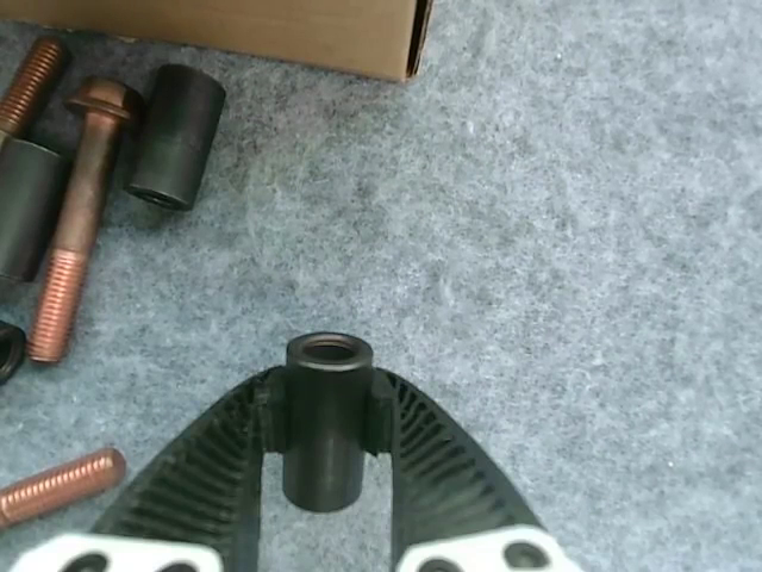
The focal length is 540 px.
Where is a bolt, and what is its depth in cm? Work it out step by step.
Position in the image: (77, 215)
Edge pixels: (28, 354), (112, 81)
Apparent size = √((112 − 28)² + (354 − 81)²) = 286 px
Physical size ≈ 7.6 cm
Depth = focal length × physical size / apparent size = 540 × 7.6 / 286 = 14.3 cm
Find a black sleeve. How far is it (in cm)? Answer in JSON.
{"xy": [324, 466], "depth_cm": 11.7}
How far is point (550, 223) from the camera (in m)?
0.15
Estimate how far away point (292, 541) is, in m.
0.14
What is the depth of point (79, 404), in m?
0.15
